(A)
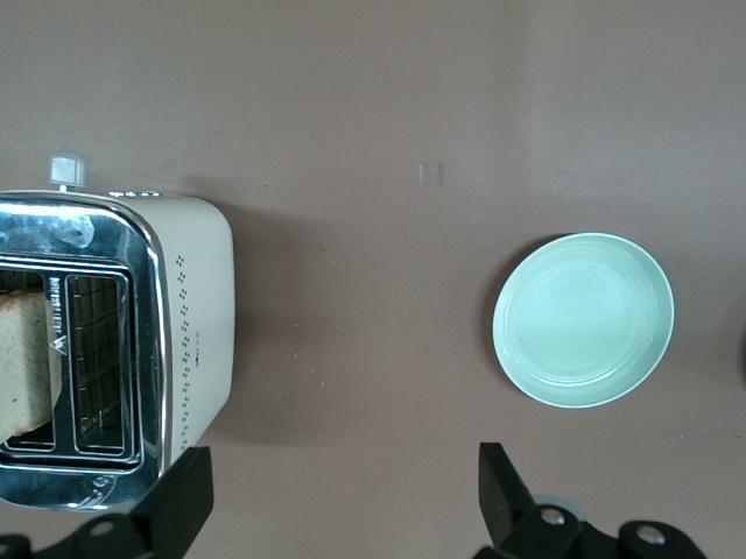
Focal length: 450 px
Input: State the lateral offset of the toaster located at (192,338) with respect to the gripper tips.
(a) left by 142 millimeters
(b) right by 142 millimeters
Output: (a)
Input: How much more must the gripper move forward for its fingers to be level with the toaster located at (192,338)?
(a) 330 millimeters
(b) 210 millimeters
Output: (b)
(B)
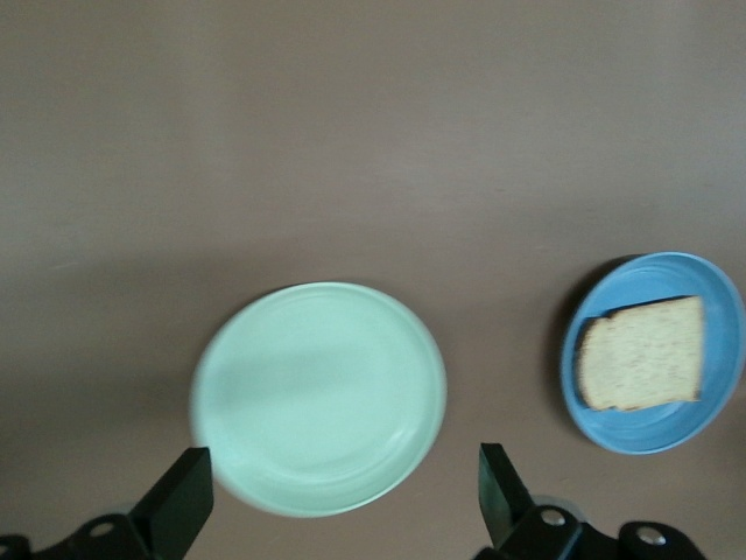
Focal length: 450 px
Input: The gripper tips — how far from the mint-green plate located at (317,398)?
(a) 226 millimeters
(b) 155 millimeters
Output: (a)
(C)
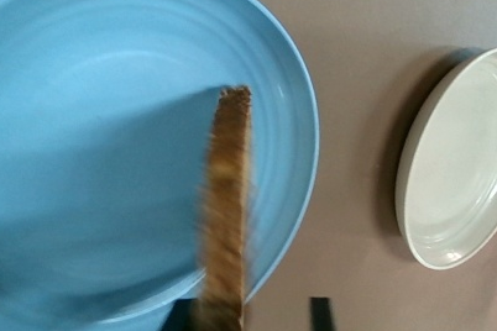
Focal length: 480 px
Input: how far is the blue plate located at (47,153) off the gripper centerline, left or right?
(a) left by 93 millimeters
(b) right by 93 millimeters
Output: (a)
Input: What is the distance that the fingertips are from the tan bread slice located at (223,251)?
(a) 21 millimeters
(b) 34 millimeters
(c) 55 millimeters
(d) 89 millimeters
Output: (b)
